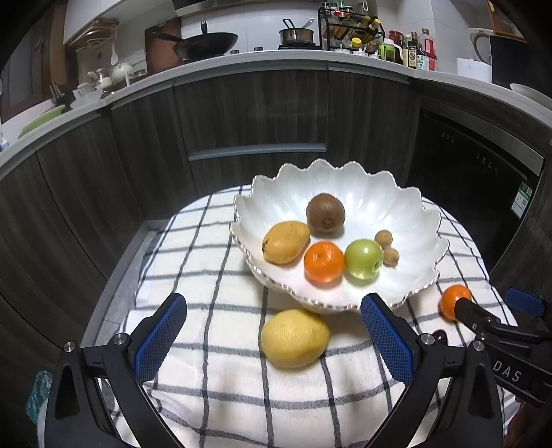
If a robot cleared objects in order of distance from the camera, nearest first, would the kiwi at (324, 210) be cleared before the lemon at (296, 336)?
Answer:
No
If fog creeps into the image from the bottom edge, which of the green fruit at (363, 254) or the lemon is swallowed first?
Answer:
The lemon
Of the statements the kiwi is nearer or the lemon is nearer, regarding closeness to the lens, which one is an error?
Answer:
The kiwi is nearer
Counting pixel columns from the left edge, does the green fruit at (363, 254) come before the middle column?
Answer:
No
